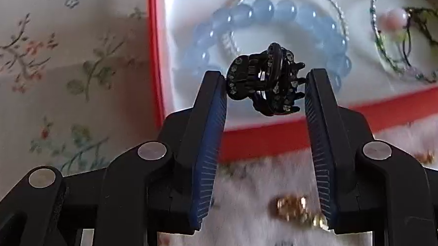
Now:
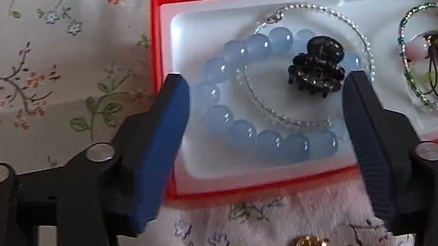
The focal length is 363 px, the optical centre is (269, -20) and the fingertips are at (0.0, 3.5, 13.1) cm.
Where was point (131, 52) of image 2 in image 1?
[126, 22]
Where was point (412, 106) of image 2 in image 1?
[383, 71]
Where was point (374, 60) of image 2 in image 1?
[348, 27]
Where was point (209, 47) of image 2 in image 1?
[199, 15]
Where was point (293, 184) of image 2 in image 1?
[274, 144]
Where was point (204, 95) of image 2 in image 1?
[195, 57]
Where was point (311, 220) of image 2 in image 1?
[291, 179]
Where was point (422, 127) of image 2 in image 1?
[393, 90]
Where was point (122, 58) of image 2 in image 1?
[117, 27]
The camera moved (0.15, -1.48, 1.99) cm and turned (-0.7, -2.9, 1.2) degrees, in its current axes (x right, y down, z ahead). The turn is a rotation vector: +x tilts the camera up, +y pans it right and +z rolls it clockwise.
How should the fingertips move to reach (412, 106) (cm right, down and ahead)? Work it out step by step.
In image 1: (383, 71)
Lens distortion: too large to triangulate
Estimated depth ≈ 15.0 cm
Right of the camera ≈ 6.6 cm
Down from the camera ≈ 5.8 cm
Offset = (right, down, depth) − fingertips = (6.6, 5.8, 15.0) − (0.0, 3.5, 13.1) = (6.6, 2.3, 1.9) cm
Between the fingers? no
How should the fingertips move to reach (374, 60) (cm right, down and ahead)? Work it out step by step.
In image 1: (348, 27)
Lens distortion: small
Without the rotation = (348, 27) rotated by (0.7, 2.9, -1.2) degrees = (368, 21)
Disparity in y = 21 − 60 = -39 px
Pixels from centre = 21 − (-20) = 41 px
Depth = (focal length × move down − pixels from centre × move ahead) ÷ disparity = (363 × (-1.48) − 41 × 1.99) ÷ (-39) = (-537.24 − 81.59) ÷ (-39) = -618.83 ÷ (-39) = 15.9 cm
Right of the camera ≈ 4.8 cm
Down from the camera ≈ 3.7 cm
Offset = (right, down, depth) − fingertips = (4.8, 3.7, 15.9) − (0.0, 3.5, 13.1) = (4.8, 0.2, 2.8) cm
Between the fingers? no
